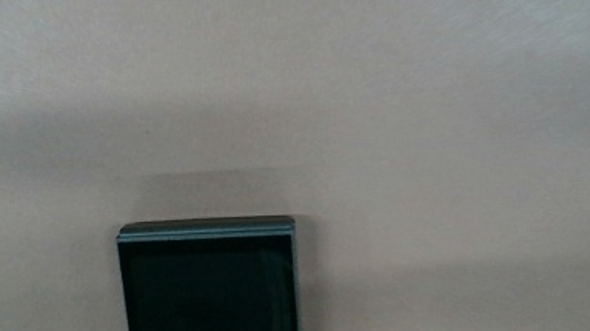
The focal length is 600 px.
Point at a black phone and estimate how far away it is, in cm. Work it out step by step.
Pixel: (210, 284)
Endpoints: (129, 321), (298, 313)
Apparent span = sqrt((298 - 129)**2 + (321 - 313)**2) = 169 px
True span ~ 6.7 cm
Distance from the camera = focal length * true span / apparent span = 600 * 6.7 / 169 = 23.8 cm
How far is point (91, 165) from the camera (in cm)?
24.3
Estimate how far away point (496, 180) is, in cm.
23.5
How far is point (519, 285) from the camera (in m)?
0.243
